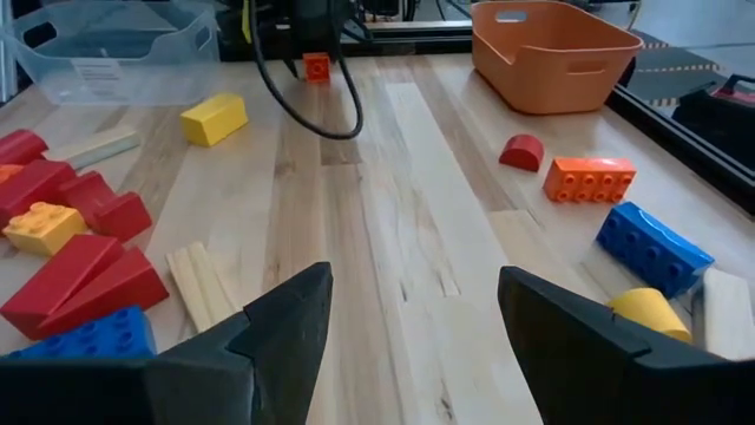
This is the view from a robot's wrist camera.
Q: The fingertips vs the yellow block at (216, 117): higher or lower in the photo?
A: The fingertips are lower in the photo.
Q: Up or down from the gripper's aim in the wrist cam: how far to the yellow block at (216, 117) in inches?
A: It's 0.5 inches up.
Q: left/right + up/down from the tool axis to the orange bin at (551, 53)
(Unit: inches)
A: Approximately 6.3 inches right and 2.9 inches up.
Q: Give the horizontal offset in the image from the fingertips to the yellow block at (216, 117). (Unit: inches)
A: Approximately 7.0 inches left.
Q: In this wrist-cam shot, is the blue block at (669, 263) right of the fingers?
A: yep
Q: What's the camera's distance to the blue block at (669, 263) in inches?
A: Approximately 9.7 inches.
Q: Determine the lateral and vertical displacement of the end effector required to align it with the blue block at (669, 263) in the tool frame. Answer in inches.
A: The gripper should go 6.9 inches right and 2.4 inches down.
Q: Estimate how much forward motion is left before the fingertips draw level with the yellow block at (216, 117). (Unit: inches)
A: Approx. 11.6 inches.
